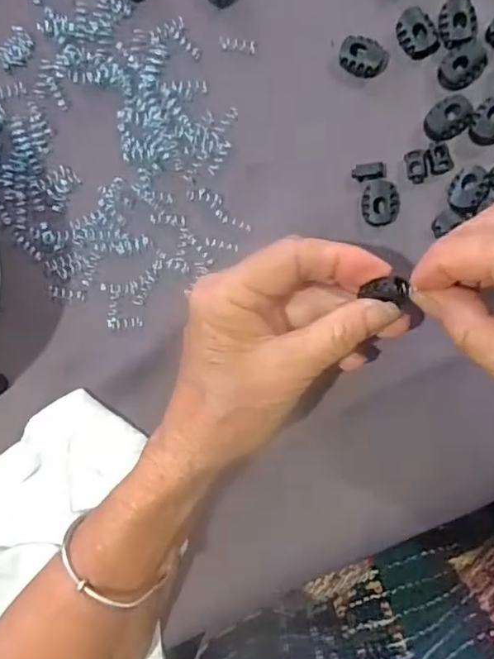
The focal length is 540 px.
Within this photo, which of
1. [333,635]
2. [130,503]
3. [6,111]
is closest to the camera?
[130,503]

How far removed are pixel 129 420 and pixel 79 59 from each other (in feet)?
0.640

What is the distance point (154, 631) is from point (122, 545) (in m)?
0.076

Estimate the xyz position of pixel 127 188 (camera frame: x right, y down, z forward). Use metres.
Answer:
(-0.064, -0.076, 0.293)

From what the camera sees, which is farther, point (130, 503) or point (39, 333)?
point (39, 333)

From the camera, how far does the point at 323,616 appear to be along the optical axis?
286 mm

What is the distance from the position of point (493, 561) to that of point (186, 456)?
167 millimetres

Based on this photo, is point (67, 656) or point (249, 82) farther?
point (249, 82)

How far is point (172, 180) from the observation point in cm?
29.2

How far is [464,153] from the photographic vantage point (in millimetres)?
279

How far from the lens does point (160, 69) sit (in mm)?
291

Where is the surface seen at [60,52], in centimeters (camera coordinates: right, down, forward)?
(-10.0, -14.8, 29.6)

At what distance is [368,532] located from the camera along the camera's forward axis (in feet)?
0.936

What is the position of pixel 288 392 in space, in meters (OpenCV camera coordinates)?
(0.018, 0.028, 0.233)

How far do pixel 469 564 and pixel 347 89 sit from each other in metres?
0.254

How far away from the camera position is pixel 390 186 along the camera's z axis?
27.7 cm

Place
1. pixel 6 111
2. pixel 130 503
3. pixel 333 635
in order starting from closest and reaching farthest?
1. pixel 130 503
2. pixel 333 635
3. pixel 6 111

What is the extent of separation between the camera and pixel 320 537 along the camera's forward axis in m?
0.290

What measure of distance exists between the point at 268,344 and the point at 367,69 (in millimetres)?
153

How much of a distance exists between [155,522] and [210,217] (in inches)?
6.17

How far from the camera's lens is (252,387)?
0.229 m

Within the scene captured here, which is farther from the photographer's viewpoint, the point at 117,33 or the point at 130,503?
the point at 117,33

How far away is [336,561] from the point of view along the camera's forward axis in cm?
28.9
